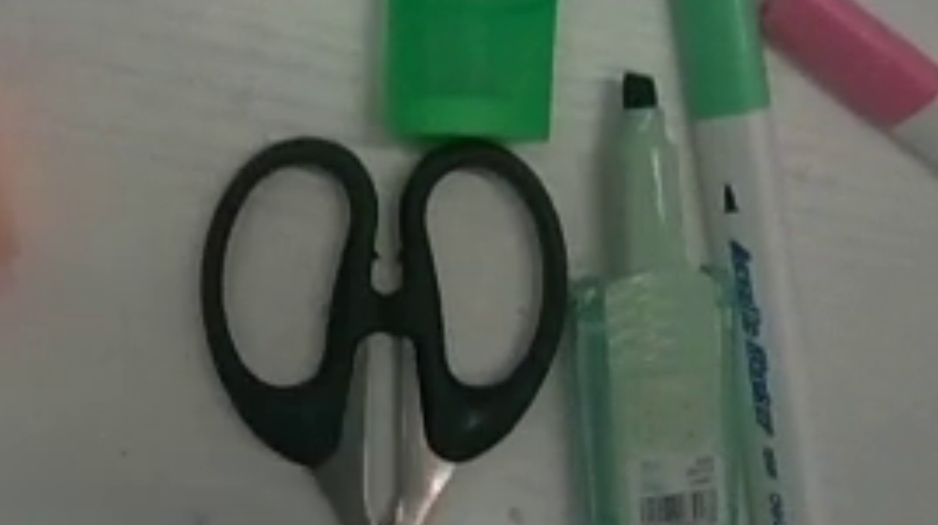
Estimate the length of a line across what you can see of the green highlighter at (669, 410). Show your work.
True size ≈ 2.7 cm
Opposite edges: (577, 415), (738, 408)
Size in the image = √((738 − 577)² + (415 − 408)²) = 161 px
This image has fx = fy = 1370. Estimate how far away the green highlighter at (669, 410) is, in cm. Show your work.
Depth = focal length × true size / size in the image = 1370 × 2.7 / 161 = 23.0 cm
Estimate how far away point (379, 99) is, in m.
0.21
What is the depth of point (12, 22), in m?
0.21
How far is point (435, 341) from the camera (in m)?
0.22
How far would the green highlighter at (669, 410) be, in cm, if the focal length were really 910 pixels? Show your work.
Depth = focal length × true size / size in the image = 910 × 2.7 / 161 = 15.3 cm
